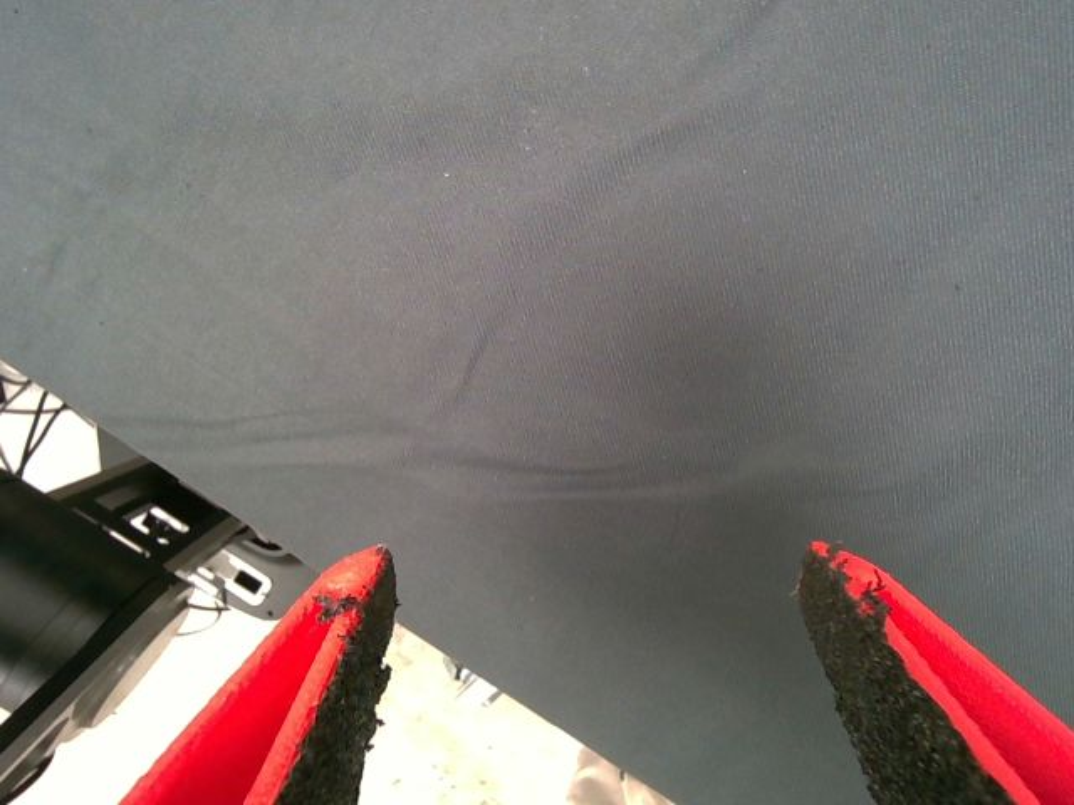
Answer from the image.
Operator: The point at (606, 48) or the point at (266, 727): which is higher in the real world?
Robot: The point at (266, 727)
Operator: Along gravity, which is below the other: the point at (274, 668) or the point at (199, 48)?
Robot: The point at (199, 48)
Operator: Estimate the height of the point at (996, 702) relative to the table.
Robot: 0.121 meters
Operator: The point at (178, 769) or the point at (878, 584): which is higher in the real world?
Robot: The point at (178, 769)
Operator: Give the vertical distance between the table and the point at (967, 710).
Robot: 0.120 meters
